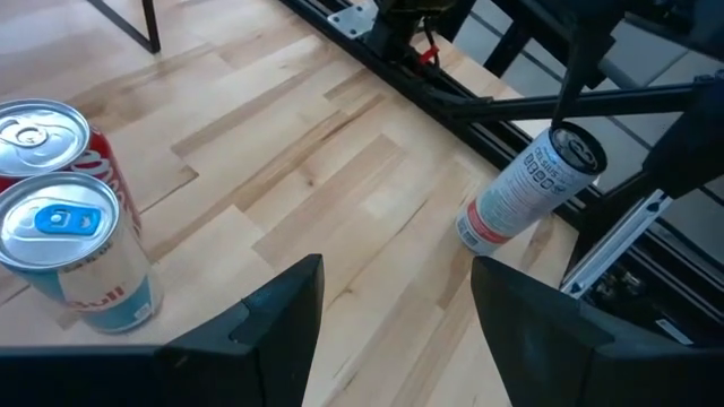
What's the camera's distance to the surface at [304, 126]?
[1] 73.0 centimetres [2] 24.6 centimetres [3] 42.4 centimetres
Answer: [3]
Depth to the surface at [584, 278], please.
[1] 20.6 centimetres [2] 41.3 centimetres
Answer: [2]
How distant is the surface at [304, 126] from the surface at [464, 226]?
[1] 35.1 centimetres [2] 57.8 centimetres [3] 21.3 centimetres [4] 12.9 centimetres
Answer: [3]
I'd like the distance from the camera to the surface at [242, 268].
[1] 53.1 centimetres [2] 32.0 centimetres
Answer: [2]
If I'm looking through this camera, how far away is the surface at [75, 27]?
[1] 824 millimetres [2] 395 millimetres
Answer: [2]
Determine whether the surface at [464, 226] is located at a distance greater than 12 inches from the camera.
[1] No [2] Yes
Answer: [2]
